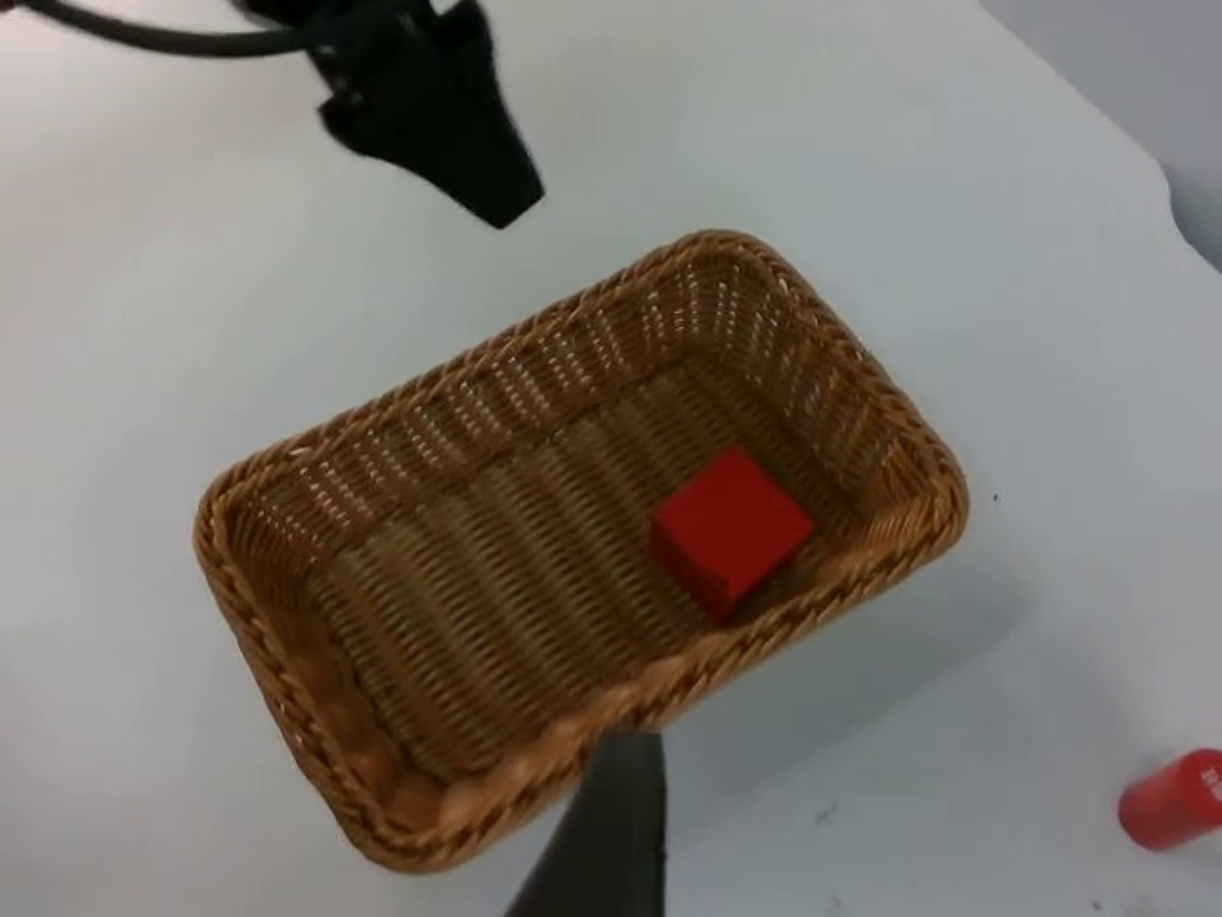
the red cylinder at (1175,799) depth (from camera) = 450 millimetres
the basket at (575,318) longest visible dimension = 299 millimetres
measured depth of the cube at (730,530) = 488 millimetres
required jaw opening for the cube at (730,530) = 59 millimetres
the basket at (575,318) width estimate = 189 millimetres
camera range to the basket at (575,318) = 538 millimetres
